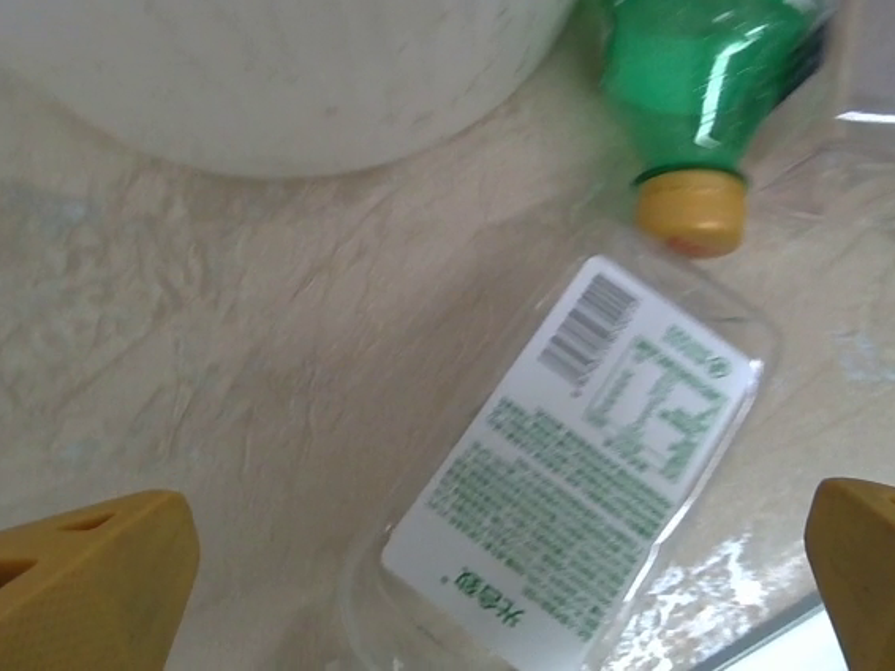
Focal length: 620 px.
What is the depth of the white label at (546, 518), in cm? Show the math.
Real size ≈ 9.3 cm
Opposite edges: (467, 630), (691, 317)
Size in pixels = √((691 - 467)² + (630 - 317)²) = 385 px
Distance from the camera = focal length × real size / size in pixels = 620 × 9.3 / 385 = 15.0 cm
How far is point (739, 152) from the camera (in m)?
0.174
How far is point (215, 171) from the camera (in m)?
0.195
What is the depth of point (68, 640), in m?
0.069
